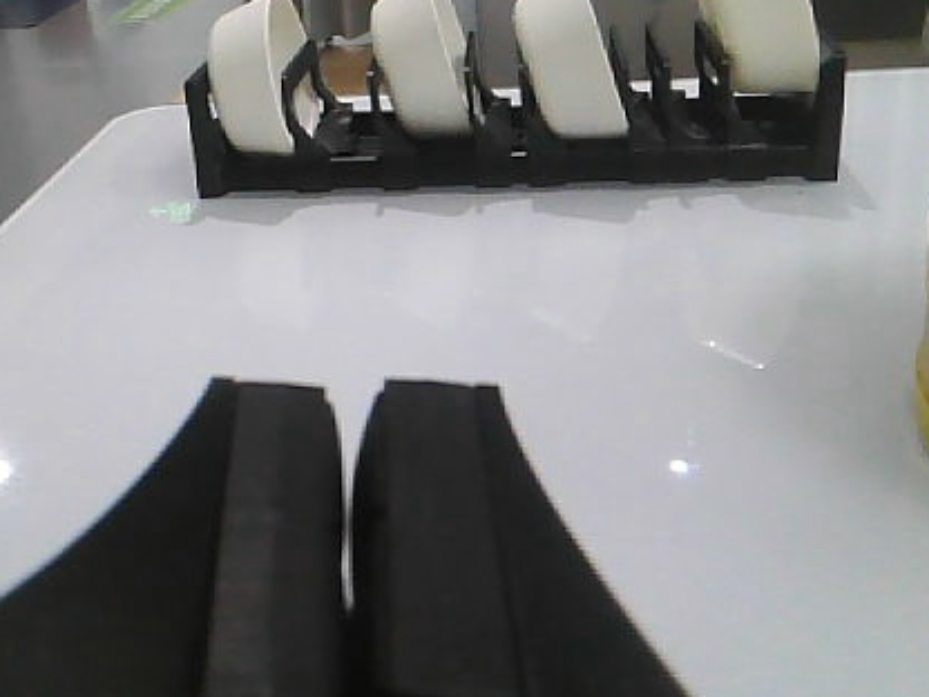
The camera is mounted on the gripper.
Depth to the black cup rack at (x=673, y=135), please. Around 694 mm.
